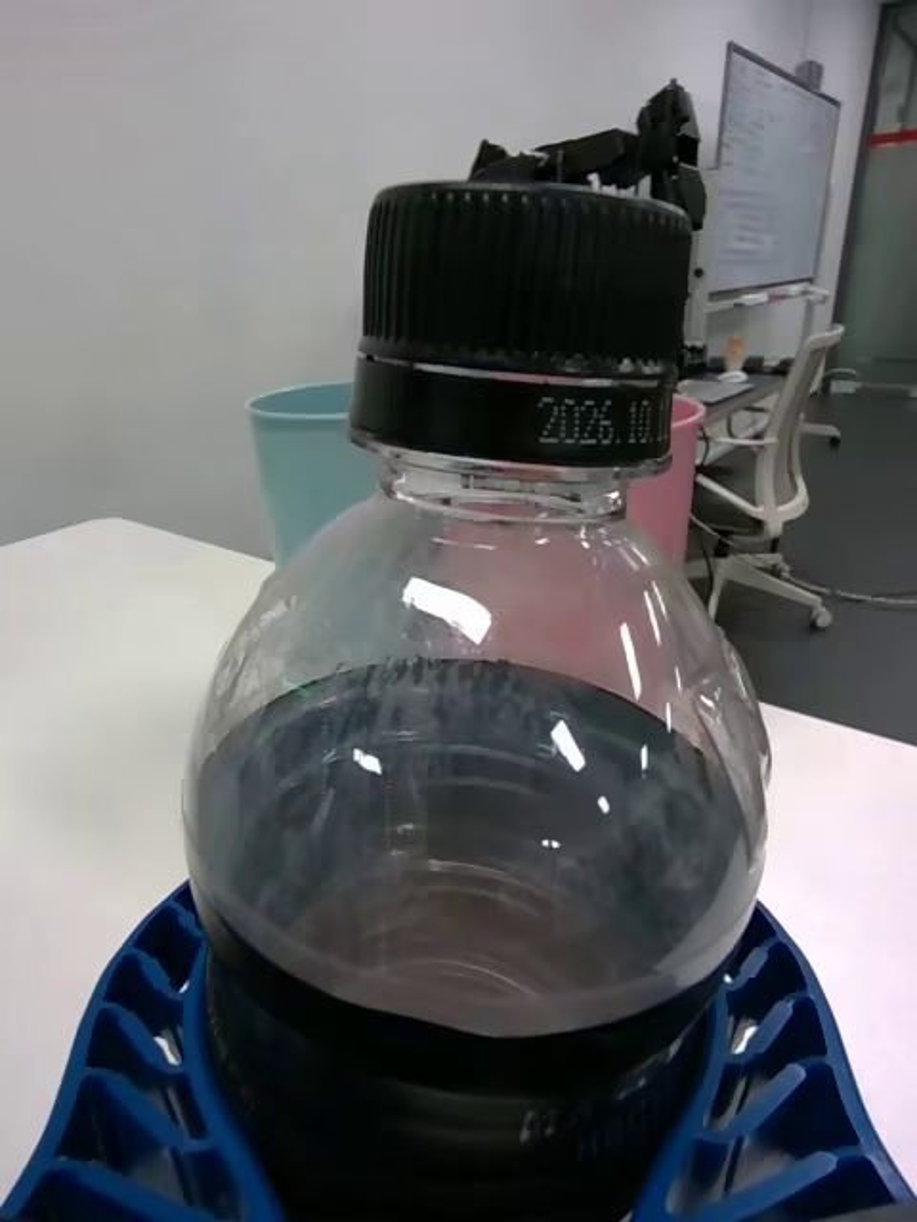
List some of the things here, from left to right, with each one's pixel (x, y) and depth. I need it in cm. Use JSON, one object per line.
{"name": "light blue cup", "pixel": [310, 470], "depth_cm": 49.5}
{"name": "pink cup", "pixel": [661, 505], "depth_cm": 41.6}
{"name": "whiteboard", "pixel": [778, 136], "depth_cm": 337.6}
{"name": "white office chair", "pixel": [780, 493], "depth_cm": 231.5}

